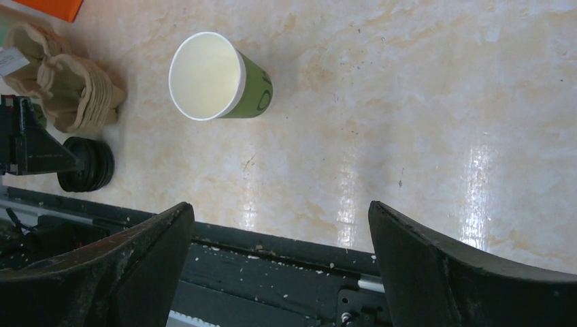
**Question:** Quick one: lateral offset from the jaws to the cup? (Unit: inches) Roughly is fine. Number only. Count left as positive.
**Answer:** 3

